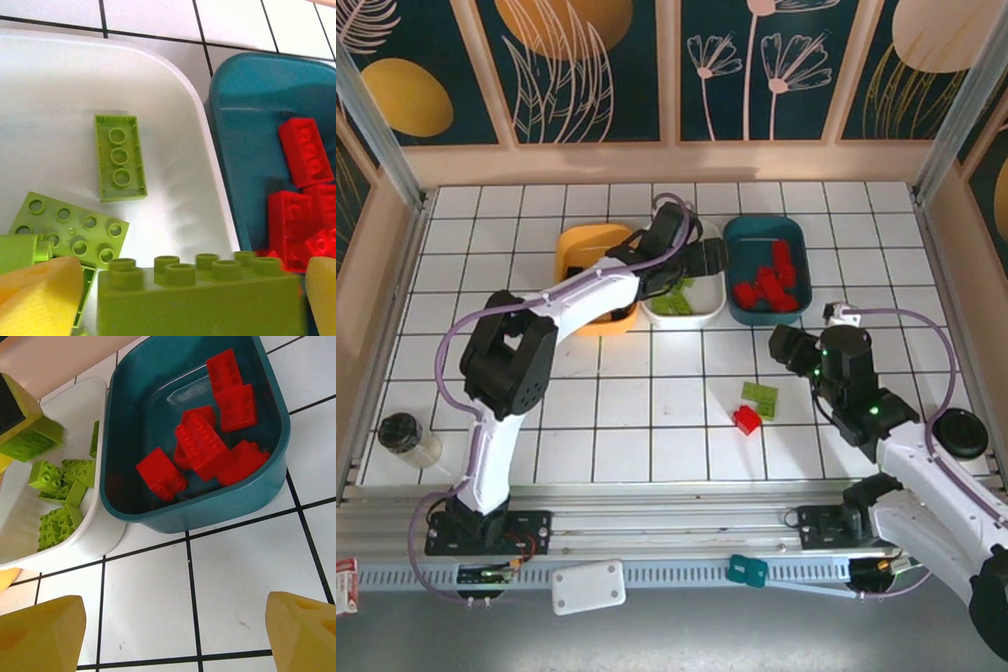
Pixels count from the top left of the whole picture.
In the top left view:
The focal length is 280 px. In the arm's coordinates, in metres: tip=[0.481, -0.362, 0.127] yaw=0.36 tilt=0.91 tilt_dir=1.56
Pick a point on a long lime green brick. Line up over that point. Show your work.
Long lime green brick: pixel (201, 294)
Going straight down, the gripper lands at: (193, 270)
Error right in the image ≈ -0.002 m
Error up in the image ≈ -0.007 m
Image right, in the arm's axes = (cos(yaw), sin(yaw)) = (cos(0.36), sin(0.36)) = (0.936, 0.352)
Image up, in the arm's axes = (-sin(yaw), cos(yaw)) = (-0.352, 0.936)
Move = error right · image right + error up · image up = -0.002 · (0.936, 0.352) + (-0.007) · (-0.352, 0.936) = (0.001, -0.007) m
New position = tip + move = (0.481, -0.362) + (0.001, -0.007) = (0.482, -0.369) m
Length of the move = √(0.001² + (-0.007)²) = 0.007 m
Lined up before the move (within 0.02 m)? 0.007 < 0.02, so yes
